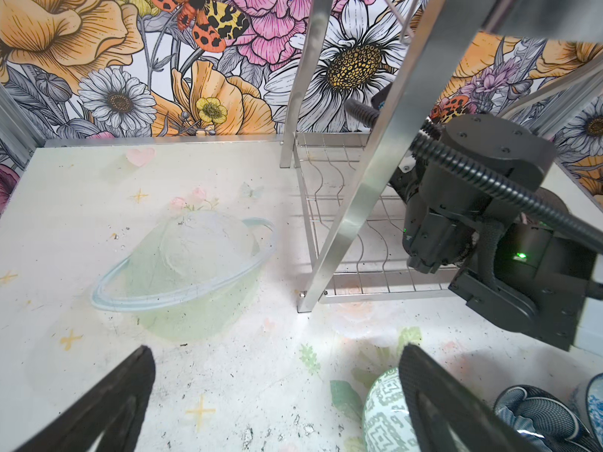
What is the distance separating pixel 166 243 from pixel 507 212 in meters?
0.408

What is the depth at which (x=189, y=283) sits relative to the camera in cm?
35.9

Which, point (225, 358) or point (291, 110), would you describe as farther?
point (291, 110)

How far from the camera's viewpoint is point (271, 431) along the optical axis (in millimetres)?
292

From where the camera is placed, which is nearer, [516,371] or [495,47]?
[516,371]

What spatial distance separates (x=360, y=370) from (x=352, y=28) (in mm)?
502

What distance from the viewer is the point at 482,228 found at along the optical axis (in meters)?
0.212

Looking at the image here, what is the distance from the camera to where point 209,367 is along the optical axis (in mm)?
312

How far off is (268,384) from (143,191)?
35.4 cm

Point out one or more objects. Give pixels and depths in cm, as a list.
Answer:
- green geometric bowl (384, 414): 31.3 cm

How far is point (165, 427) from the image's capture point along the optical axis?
276mm

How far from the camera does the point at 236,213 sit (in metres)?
0.433

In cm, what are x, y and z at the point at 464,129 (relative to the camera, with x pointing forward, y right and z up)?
(20.2, 12.2, 6.9)

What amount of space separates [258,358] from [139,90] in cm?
47.7

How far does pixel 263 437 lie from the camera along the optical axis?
288 millimetres

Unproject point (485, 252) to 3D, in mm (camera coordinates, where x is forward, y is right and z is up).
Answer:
(212, 141, -19)

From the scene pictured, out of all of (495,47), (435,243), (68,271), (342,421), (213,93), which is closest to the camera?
(435,243)

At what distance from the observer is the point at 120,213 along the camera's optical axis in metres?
0.395
